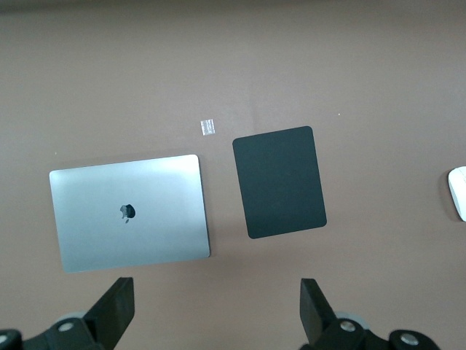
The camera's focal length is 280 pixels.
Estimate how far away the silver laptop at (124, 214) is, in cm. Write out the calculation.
Real size ≈ 30.5 cm
Endpoints: (56, 222), (203, 205)
Apparent size = √((203 - 56)² + (222 - 205)²) = 148 px
Depth = focal length · real size / apparent size = 280 · 30.5 / 148 = 57.7 cm
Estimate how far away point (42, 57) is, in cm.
56.4
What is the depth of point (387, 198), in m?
0.577
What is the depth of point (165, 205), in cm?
56.8
